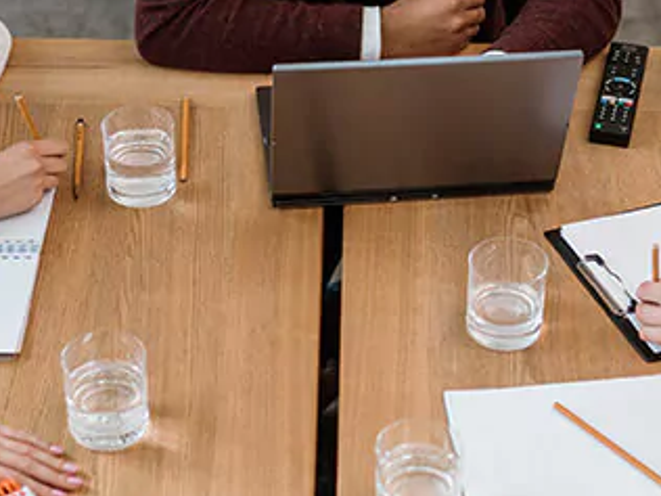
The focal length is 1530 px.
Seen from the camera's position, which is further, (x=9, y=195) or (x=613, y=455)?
(x=9, y=195)

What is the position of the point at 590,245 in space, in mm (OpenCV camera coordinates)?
(297, -3, 1745)

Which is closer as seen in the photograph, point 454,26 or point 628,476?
point 628,476

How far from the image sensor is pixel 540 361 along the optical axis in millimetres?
1609

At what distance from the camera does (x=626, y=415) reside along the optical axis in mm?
1540

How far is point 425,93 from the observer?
5.55 ft

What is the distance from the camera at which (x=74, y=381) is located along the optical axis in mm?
1553

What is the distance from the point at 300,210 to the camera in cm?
180

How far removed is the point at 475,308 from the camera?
1.64 metres

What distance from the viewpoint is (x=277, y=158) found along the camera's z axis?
1.74m

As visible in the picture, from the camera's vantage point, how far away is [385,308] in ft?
5.48

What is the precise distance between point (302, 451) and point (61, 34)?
88.0 inches

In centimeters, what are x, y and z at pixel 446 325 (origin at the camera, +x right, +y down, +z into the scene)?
(12, 8, 165)

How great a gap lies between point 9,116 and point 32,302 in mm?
372

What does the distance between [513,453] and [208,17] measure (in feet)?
2.63

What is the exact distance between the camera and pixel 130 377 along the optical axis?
1558 millimetres

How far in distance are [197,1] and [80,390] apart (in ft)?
2.26

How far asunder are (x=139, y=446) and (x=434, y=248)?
1.42 ft

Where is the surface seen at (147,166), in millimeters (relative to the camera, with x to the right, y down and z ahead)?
(-221, -98, 1839)

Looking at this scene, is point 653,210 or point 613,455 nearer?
point 613,455

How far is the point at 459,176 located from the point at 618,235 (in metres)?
0.20
